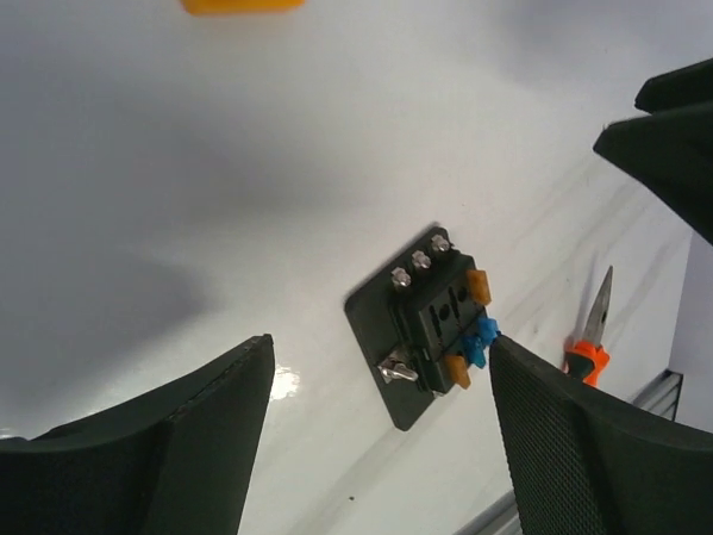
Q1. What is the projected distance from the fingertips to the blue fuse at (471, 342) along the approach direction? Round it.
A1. 5cm in the pointing direction.

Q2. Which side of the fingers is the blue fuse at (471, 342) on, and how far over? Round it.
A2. Approximately 5cm right.

